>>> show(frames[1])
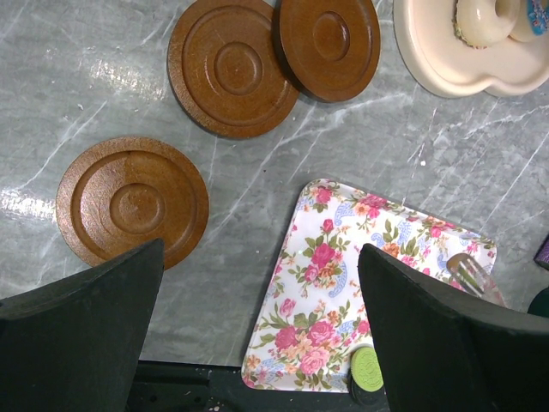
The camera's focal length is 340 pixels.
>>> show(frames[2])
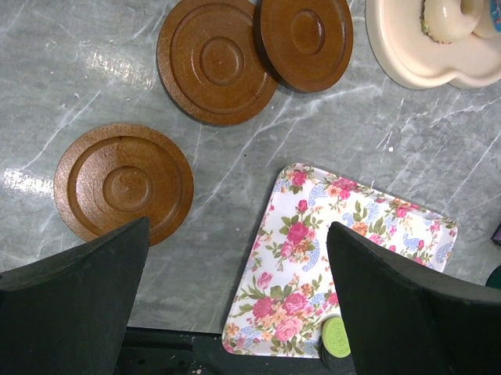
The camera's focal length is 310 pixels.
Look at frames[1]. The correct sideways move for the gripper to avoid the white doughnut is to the left.
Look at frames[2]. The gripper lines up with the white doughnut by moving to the right.
